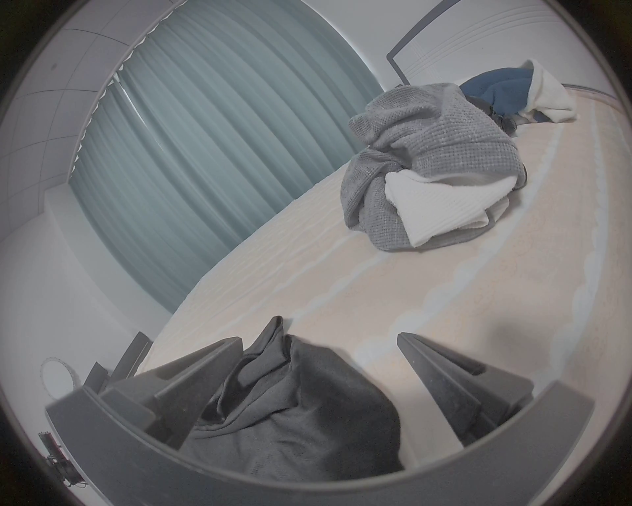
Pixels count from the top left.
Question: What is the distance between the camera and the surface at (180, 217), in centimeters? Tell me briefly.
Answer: Looking through the camera, the surface at (180, 217) is about 129 centimeters away.

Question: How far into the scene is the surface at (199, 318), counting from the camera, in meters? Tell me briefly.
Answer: The surface at (199, 318) is at a depth of 0.40 meters.

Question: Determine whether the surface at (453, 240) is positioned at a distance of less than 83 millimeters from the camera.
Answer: No.

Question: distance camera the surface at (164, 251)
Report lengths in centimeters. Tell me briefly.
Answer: The range from the camera to the surface at (164, 251) is 142 centimeters.

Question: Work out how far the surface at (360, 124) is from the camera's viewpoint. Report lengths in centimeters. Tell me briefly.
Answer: The surface at (360, 124) is at a depth of 19 centimeters.

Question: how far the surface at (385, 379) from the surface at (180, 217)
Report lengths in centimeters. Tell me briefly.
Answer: Going straight from the surface at (385, 379) to the surface at (180, 217) covers 180 centimeters.

